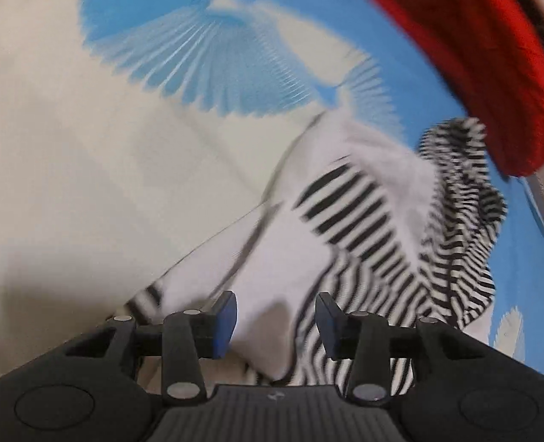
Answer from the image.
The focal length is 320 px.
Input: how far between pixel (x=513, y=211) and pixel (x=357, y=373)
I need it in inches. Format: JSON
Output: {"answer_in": 32.0}
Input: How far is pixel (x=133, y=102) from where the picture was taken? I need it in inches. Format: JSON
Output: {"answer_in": 8.4}
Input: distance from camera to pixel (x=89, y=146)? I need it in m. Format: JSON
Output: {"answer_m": 0.189}
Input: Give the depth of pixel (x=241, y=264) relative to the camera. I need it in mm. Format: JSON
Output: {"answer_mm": 225}
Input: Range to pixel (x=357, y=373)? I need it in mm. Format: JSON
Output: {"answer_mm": 66}
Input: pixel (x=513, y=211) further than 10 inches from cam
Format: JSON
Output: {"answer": true}
